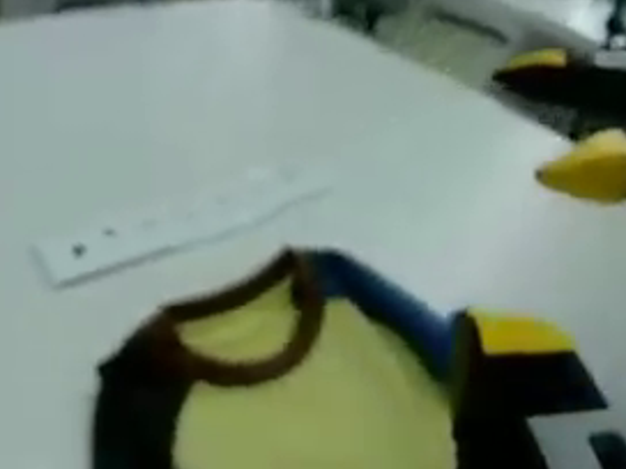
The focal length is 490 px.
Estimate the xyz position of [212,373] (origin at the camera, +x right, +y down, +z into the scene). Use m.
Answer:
(-0.056, 0.087, 0.290)

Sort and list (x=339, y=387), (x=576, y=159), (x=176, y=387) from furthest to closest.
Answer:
1. (x=339, y=387)
2. (x=176, y=387)
3. (x=576, y=159)

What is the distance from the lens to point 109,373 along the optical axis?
0.26 metres

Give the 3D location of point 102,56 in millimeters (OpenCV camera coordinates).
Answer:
(-299, -252, 621)

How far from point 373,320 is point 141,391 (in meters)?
0.17

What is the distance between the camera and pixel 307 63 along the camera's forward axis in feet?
2.46

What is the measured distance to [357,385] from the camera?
0.32 m

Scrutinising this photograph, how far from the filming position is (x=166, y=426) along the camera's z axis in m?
0.25

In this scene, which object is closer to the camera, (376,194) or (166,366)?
(166,366)

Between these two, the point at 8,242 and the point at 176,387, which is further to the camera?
the point at 8,242

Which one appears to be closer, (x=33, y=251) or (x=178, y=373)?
(x=178, y=373)

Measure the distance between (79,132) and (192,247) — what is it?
0.665 ft

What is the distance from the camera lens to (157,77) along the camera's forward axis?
0.61 m

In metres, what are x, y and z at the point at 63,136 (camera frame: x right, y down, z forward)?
(-0.257, -0.095, 0.452)

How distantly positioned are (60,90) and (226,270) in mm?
345

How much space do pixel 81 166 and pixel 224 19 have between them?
1.813 feet

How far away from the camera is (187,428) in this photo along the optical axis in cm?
25.6

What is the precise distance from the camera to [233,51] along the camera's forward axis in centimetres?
72.8

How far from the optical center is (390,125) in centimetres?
63.4

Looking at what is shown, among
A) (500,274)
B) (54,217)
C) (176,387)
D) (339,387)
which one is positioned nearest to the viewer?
(176,387)

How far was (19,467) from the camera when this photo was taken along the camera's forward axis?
0.21 m

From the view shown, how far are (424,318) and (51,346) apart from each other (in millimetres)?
253

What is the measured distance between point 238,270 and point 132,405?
0.503ft
